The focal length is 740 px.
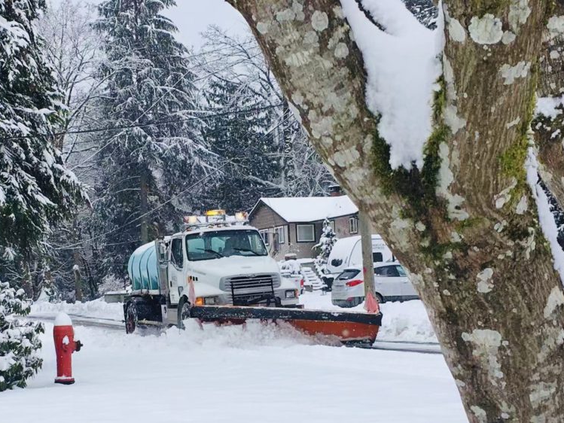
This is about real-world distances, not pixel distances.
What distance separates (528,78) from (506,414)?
40.8 inches

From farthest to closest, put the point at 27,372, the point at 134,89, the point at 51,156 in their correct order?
the point at 134,89
the point at 51,156
the point at 27,372

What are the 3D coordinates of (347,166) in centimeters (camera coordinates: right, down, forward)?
(21, -14, 233)

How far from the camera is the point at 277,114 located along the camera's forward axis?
48.6m

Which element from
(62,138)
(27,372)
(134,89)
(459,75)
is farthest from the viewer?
(134,89)

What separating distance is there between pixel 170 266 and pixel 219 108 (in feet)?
112

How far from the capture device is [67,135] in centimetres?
4096

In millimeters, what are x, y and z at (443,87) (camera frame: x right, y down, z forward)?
(472, -361, 2162)

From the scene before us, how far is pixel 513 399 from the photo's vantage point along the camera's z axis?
7.58 ft

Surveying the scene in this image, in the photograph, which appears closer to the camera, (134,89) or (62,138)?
(62,138)

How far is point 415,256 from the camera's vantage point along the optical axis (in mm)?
2306

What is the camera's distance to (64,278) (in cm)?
5148

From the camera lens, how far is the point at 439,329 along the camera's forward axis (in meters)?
2.36

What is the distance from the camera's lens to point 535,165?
229cm

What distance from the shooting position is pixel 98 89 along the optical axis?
4015 cm

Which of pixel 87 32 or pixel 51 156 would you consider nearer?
pixel 51 156

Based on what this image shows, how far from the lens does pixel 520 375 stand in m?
2.28

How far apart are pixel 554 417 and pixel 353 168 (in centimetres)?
99

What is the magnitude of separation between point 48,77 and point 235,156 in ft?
119

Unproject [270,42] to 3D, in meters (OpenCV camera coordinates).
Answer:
(-0.04, -0.52, 2.30)

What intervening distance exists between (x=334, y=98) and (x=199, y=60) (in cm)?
4451

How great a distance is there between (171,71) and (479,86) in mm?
42169
